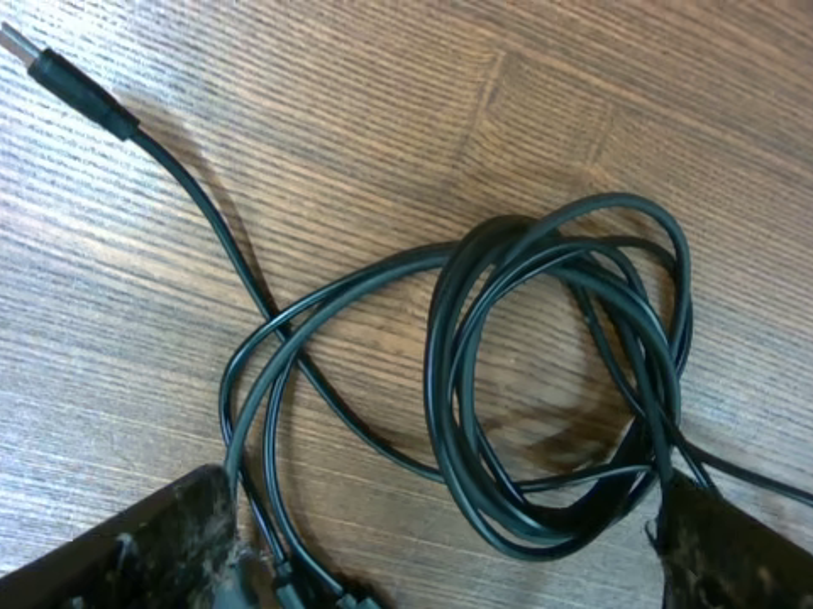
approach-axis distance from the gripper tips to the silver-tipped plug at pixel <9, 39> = 72 millimetres.
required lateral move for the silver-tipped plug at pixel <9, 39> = Left.
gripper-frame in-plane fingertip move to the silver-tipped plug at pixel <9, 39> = 104 millimetres left, then 72 millimetres up.
